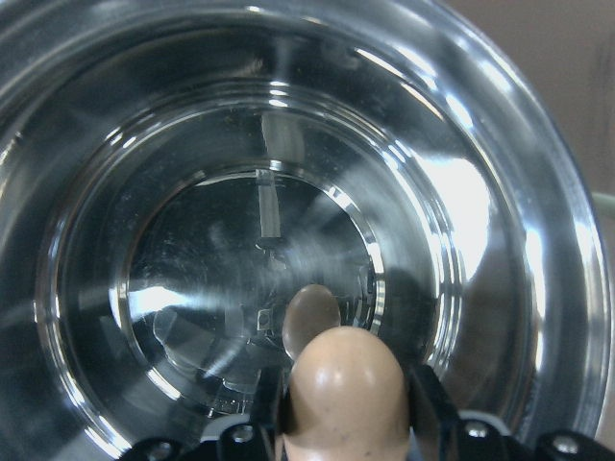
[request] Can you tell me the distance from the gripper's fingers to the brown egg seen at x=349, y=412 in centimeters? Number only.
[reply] 2.8
